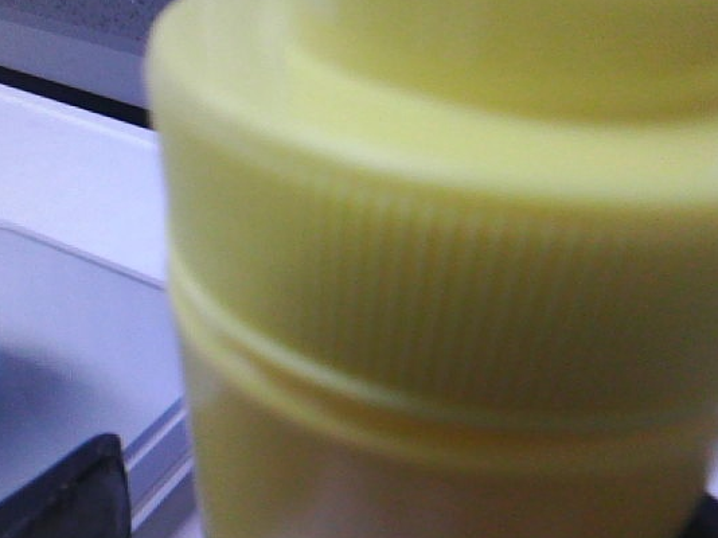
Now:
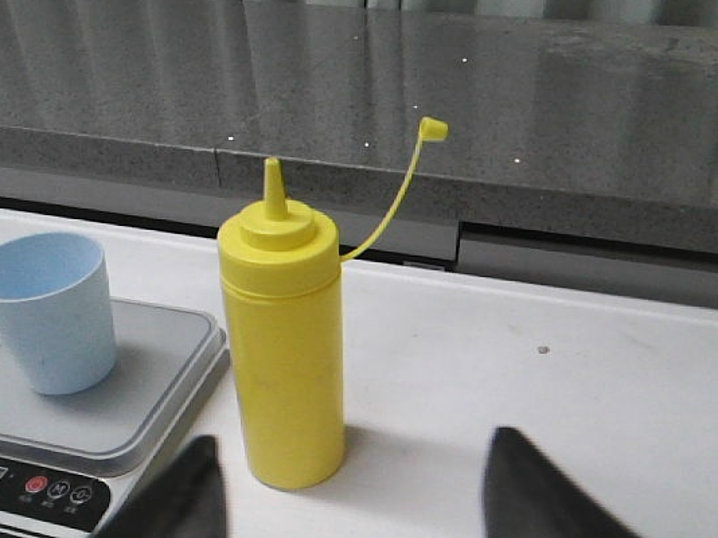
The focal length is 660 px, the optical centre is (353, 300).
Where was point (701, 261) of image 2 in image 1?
out of view
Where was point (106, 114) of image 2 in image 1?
out of view
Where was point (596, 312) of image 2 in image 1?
out of view
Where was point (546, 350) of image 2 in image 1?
out of view
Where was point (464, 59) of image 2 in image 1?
out of view
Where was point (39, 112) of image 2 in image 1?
out of view
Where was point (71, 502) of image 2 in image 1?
out of view
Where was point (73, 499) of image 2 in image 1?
out of view
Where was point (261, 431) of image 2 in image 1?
out of view
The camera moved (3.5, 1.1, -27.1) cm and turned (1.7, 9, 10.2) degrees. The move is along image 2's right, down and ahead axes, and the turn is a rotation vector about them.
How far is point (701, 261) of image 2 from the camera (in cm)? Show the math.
Match in image 1: out of view, so can't triangulate
Estimated depth: about 55.6 cm
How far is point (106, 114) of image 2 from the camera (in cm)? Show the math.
Match in image 1: out of view, so can't triangulate
Estimated depth: about 66.1 cm
